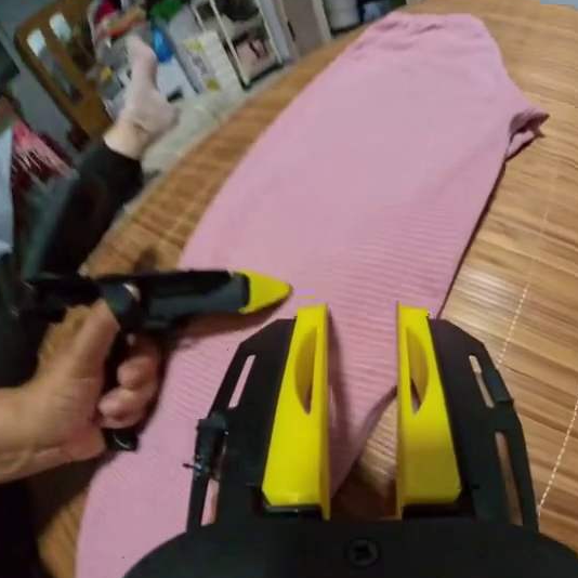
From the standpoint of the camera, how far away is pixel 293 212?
25.0 centimetres

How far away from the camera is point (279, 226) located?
0.813ft

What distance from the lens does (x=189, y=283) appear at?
0.623 feet

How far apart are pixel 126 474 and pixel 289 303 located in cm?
18.5

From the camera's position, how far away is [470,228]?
178mm

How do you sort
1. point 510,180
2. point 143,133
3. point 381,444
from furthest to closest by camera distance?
point 143,133
point 510,180
point 381,444

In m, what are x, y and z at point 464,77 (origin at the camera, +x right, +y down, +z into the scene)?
(0.190, -0.266, 0.278)

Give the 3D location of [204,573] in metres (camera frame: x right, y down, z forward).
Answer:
(-0.020, 0.050, 0.040)

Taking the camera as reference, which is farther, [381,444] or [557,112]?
[557,112]

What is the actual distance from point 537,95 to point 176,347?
0.47 metres

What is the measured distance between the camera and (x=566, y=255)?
15.5cm

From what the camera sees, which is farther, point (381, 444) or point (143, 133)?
point (143, 133)

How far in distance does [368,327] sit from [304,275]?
61 mm

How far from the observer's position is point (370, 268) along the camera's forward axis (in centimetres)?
19.6

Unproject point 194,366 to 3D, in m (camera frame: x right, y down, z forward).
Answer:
(-0.069, 0.053, 0.212)

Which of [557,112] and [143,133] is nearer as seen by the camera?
[557,112]

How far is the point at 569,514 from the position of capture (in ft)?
0.28

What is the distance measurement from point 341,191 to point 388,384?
0.16 m

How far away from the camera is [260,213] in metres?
0.27

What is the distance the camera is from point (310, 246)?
0.23m

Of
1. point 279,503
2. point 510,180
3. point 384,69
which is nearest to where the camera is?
point 279,503

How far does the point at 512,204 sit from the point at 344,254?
14.4 centimetres

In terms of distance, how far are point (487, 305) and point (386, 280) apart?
0.07 m
